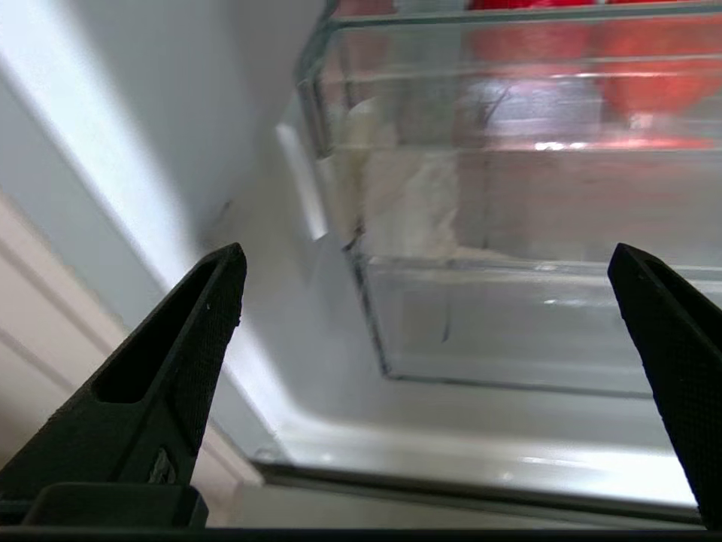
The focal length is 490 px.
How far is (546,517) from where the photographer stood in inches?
8.46

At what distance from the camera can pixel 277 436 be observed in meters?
0.226

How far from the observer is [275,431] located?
0.222 metres

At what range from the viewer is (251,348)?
0.183 meters

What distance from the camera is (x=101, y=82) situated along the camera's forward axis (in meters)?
0.106

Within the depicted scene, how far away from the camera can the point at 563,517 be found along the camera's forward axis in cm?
21.6

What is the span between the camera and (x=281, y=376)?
0.199 meters

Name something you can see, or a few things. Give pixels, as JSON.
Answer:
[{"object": "drawer", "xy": [546, 323]}]

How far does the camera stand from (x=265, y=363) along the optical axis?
19.0cm

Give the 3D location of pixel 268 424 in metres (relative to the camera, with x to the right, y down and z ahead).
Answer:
(-0.040, 0.068, 0.218)
